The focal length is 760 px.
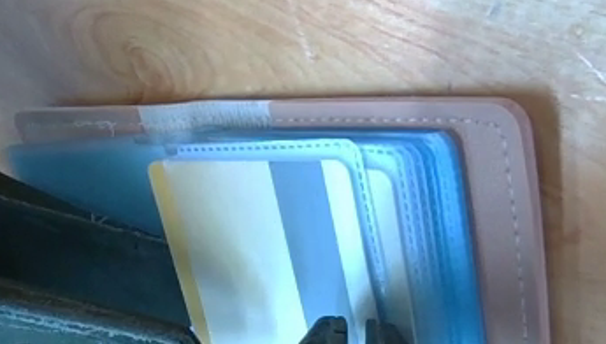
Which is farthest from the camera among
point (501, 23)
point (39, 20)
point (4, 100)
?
point (4, 100)

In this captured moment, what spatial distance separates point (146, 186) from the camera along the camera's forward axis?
0.189 metres

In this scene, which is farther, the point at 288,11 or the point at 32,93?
the point at 32,93

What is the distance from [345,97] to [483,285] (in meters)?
0.046

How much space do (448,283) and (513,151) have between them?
2.7cm

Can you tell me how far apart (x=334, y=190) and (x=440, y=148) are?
0.88 inches

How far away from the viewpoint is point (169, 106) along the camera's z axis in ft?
0.608

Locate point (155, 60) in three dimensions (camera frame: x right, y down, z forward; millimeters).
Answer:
(-35, -26, 187)

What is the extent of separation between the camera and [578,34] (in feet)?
0.382

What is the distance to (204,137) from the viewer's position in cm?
17.0

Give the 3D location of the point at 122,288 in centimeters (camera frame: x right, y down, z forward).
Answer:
(-4.4, 2.9, 18.9)

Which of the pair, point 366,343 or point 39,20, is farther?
point 39,20

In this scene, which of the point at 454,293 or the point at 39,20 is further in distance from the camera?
the point at 39,20

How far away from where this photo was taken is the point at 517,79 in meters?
0.126

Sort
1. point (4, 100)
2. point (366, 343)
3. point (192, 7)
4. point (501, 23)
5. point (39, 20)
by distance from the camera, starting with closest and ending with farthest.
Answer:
point (501, 23), point (366, 343), point (192, 7), point (39, 20), point (4, 100)

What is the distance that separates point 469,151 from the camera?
13.2cm

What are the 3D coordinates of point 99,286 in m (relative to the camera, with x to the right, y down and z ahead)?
(-0.050, 0.029, 0.190)

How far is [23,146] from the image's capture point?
231 mm

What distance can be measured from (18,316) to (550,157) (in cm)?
10.8

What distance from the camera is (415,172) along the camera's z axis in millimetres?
132

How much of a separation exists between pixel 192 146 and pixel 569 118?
3.19 inches

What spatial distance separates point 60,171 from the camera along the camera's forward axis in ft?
0.700

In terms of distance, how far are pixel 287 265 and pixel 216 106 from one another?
0.139ft
